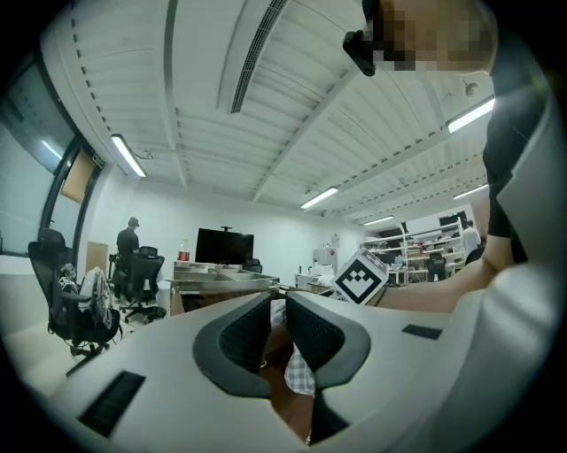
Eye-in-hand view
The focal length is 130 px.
From where the picture was taken, the surface at column 161, row 238 is about 7.8ft away.
The camera is separated from the surface at column 401, row 281 by 9.8ft.
Taking depth into account, the surface at column 190, row 157 and the surface at column 225, row 132 are 3.3ft apart.
Measured from the camera, the surface at column 299, row 149 is 6.9ft away.
The distance from the camera to the surface at column 237, row 157 is 7.4ft.
